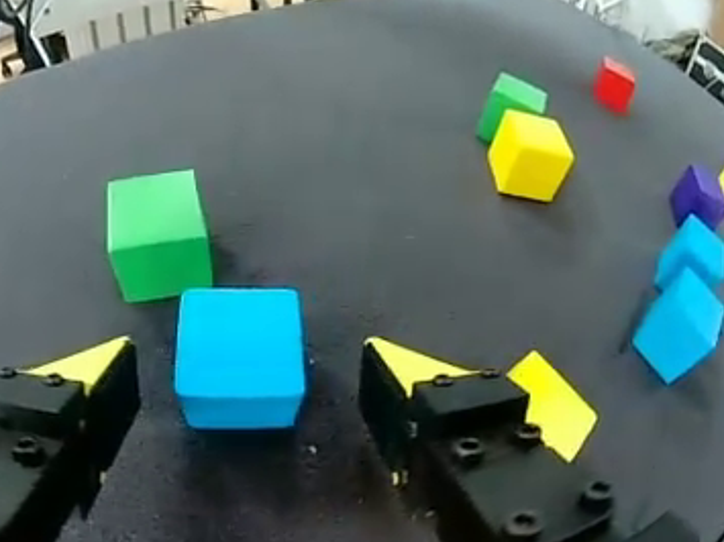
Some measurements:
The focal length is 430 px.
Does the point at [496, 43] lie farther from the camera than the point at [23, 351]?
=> Yes
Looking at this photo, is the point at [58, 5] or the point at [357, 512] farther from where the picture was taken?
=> That's the point at [58, 5].
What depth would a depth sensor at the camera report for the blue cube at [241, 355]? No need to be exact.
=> Roughly 0.10 metres.
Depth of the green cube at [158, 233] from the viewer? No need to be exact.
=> It's 0.11 metres away.
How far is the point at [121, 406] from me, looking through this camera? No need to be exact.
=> Maybe 0.09 metres.
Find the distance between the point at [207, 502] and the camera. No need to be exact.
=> I'd say 0.10 metres.
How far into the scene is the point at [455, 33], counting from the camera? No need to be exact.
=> 0.32 metres, roughly.
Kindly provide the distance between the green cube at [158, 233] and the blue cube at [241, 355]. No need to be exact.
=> Straight line: 0.05 metres.
